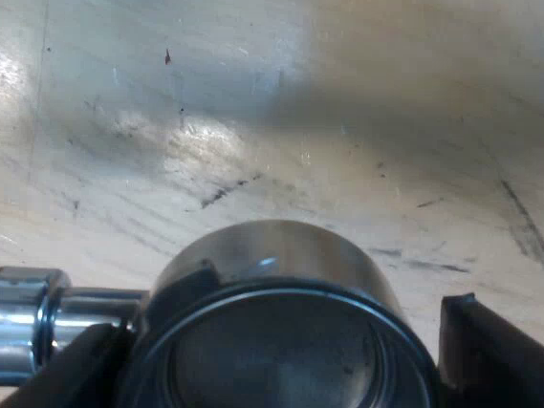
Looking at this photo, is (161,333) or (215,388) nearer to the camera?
(161,333)

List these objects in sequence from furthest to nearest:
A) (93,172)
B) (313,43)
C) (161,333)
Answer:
1. (93,172)
2. (313,43)
3. (161,333)

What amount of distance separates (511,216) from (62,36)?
203 mm

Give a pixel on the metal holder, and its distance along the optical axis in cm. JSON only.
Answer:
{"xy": [273, 263], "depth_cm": 10.1}

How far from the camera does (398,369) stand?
0.384 ft

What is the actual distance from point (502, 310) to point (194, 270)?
0.197 meters

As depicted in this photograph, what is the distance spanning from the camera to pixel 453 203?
9.75 inches

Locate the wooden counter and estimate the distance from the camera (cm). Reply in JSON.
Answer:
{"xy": [245, 96], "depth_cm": 24.7}

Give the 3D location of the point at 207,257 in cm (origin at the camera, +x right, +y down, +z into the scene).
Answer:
(-1.2, 1.0, 10.7)

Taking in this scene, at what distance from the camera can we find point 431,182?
24.6cm

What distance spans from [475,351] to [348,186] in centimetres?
15.8

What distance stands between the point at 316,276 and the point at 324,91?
0.156 m

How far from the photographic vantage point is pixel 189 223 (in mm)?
268

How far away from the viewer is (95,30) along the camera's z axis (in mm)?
247

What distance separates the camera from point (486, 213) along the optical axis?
0.247 meters

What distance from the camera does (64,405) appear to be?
7.6 cm

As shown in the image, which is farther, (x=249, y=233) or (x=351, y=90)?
(x=351, y=90)

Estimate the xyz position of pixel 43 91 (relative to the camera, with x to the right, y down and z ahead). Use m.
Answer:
(-0.100, -0.049, 0.259)

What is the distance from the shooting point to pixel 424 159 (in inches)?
9.60
